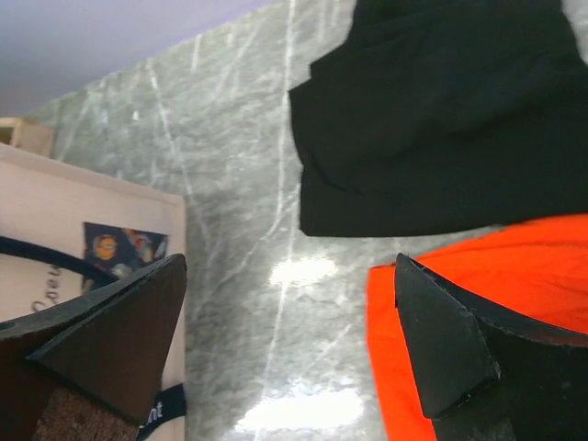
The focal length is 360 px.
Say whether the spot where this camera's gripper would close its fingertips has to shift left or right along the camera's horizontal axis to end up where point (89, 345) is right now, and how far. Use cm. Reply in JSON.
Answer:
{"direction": "left", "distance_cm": 4.4}

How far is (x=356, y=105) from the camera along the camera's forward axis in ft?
1.315

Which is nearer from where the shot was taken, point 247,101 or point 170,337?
point 170,337

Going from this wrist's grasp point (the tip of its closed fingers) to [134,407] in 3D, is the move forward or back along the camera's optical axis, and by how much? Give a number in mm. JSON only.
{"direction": "back", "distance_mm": 44}

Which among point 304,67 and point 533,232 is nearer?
point 533,232

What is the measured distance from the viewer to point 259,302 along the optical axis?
1.421 feet

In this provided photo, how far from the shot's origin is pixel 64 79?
57.0 cm

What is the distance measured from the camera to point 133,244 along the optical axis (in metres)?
0.391

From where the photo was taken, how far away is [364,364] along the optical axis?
0.384 meters

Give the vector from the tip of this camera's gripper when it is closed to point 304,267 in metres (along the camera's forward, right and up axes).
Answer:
(0.272, 0.009, -0.039)

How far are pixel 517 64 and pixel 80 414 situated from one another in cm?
41.8

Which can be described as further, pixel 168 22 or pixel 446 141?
pixel 168 22

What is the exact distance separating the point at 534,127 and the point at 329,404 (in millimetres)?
349

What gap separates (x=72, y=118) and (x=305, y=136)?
1.367ft

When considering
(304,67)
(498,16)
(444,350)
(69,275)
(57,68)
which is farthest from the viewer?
(57,68)

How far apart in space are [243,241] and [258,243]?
0.020 m

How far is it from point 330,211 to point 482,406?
0.327 m

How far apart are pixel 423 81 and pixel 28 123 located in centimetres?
57.5

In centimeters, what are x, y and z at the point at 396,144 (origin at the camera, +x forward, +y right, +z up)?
(38.0, 10.0, 7.8)

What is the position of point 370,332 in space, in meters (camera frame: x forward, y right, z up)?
(0.371, 0.072, -0.117)

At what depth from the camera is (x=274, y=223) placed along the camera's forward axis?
44.3cm

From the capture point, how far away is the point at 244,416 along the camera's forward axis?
0.417m

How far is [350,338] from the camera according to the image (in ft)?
1.289

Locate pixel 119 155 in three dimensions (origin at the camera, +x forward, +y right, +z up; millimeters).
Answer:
(540, -273, 95)

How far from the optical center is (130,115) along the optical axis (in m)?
0.546

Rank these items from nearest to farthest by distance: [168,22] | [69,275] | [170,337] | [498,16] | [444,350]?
[444,350]
[170,337]
[69,275]
[498,16]
[168,22]

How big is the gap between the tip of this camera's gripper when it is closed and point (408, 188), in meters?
0.260
